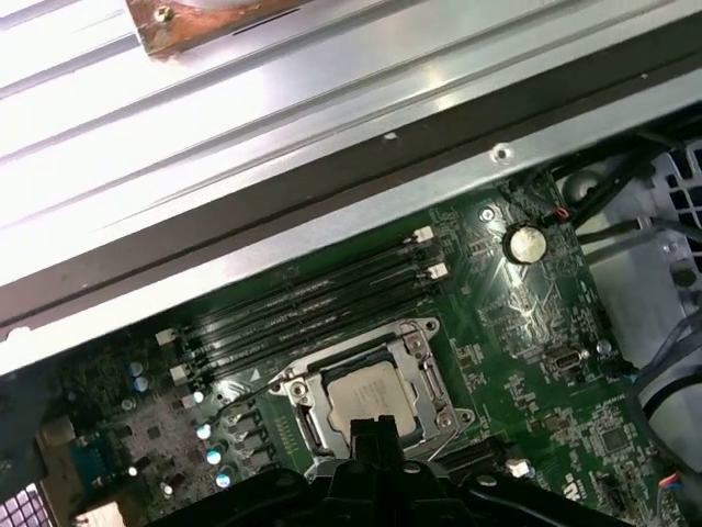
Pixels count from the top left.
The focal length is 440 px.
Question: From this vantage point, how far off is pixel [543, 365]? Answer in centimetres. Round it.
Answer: 25 cm

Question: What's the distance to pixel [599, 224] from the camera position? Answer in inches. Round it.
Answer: 10 in

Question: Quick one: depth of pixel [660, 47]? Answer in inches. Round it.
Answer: 4 in

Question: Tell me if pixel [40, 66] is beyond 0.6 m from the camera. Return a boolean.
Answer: false

